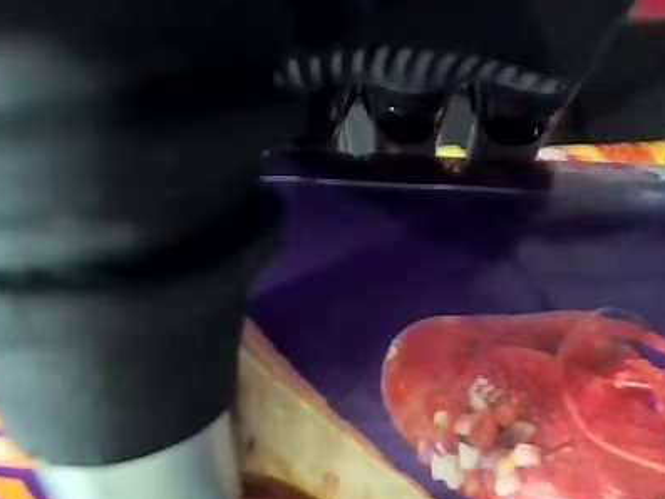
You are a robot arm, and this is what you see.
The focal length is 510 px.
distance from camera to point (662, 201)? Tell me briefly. 8.5 centimeters from the camera.
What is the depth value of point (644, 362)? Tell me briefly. 8.6 centimeters.
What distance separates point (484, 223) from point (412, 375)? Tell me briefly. Just about 2.7 centimeters.
